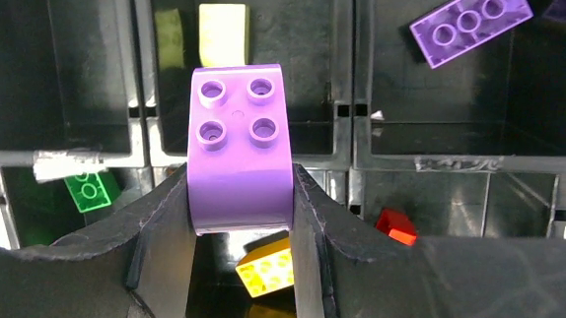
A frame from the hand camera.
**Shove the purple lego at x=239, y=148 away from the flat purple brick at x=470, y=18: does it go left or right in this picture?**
left

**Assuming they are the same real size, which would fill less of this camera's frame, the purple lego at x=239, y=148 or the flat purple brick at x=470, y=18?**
the flat purple brick

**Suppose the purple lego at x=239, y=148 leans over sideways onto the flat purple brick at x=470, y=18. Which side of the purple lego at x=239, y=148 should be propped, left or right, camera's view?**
right

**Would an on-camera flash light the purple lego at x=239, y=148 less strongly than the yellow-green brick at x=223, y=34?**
no

